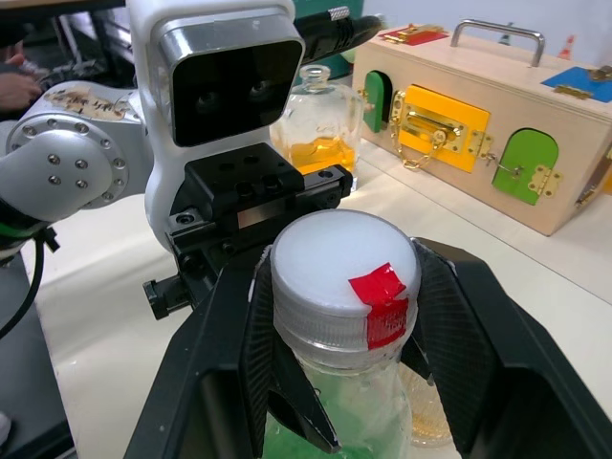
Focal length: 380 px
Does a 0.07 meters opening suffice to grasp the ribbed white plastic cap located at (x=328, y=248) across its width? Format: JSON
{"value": true}
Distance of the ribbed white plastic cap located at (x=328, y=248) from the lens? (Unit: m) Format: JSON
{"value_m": 0.094}
